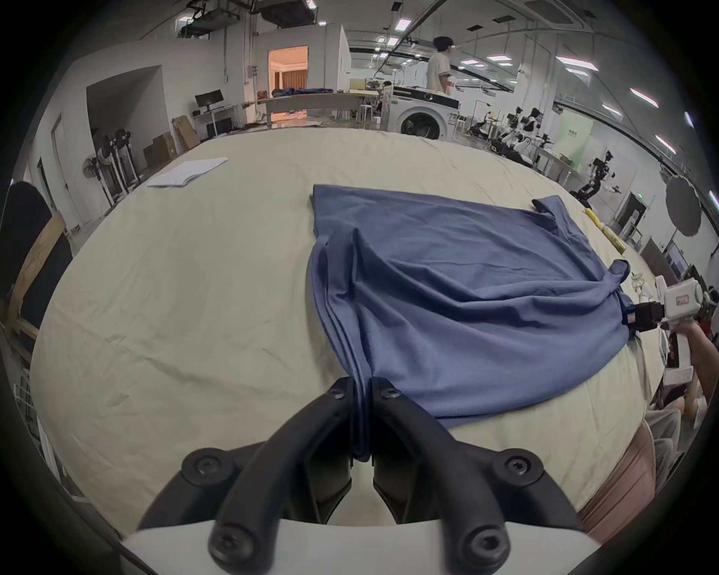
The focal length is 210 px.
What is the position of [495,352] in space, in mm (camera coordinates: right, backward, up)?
(122, -162, -58)

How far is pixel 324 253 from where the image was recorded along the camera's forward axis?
0.203 m

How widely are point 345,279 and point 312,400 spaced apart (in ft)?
0.346

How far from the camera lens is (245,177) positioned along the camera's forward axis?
331mm

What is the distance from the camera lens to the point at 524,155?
317.6 cm

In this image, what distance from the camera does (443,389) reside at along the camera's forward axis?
14.1 centimetres

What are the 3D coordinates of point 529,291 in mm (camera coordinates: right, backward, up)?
(198, -196, -4)

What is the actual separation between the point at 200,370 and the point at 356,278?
0.157 m

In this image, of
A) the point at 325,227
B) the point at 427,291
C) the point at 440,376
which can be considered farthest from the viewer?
the point at 325,227

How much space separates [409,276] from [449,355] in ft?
0.259

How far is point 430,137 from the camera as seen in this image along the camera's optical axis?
1.539 meters

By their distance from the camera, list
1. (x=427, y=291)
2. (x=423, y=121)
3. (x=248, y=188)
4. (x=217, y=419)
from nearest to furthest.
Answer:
(x=217, y=419) → (x=427, y=291) → (x=248, y=188) → (x=423, y=121)

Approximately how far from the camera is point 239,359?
0.139 meters

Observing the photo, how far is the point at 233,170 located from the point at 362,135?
0.483 metres

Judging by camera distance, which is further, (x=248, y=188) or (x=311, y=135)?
(x=311, y=135)

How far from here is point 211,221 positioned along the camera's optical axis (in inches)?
9.47

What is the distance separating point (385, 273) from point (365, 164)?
32.1 centimetres

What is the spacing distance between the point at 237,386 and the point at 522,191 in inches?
29.71

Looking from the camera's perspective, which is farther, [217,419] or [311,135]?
[311,135]

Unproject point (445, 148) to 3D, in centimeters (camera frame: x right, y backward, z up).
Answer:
(32.0, -64.1, 52.3)

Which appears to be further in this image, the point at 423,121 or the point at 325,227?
the point at 423,121

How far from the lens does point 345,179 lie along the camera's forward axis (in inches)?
13.22

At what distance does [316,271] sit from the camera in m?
0.191
